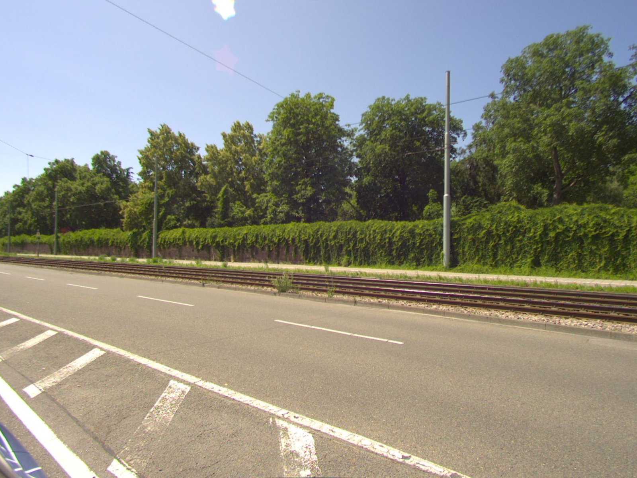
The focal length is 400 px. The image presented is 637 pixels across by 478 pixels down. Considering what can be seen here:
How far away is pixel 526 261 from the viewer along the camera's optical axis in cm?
1879

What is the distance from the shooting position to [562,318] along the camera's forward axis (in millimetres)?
8614

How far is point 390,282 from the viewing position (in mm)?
16819

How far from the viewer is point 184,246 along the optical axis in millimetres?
38440

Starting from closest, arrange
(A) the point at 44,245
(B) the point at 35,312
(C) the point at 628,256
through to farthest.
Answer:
(B) the point at 35,312 < (C) the point at 628,256 < (A) the point at 44,245

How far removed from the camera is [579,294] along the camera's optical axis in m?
12.5

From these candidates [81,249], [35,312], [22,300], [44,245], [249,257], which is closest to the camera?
[35,312]

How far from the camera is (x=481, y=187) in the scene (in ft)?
131

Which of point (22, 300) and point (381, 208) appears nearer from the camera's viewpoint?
point (22, 300)

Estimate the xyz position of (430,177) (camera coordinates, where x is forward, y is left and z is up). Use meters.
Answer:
(35.01, -9.89, 5.21)

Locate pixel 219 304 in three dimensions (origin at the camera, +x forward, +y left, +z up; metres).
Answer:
(10.34, 2.58, -1.66)

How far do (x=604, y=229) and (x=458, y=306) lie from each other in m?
11.0

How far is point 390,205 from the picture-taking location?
32344 mm

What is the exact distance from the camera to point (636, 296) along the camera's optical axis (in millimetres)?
12177

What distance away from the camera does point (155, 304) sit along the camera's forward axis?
1024 centimetres

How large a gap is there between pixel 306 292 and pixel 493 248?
36.4 ft

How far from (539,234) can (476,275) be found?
10.9ft

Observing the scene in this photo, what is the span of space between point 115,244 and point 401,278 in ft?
136

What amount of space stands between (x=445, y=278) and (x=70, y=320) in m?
13.5

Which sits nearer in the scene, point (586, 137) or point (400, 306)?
point (400, 306)

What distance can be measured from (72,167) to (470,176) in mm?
68609

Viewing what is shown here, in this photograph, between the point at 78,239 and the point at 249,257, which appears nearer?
the point at 249,257

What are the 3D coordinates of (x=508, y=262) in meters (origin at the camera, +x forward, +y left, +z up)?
(19.36, -9.22, -1.11)
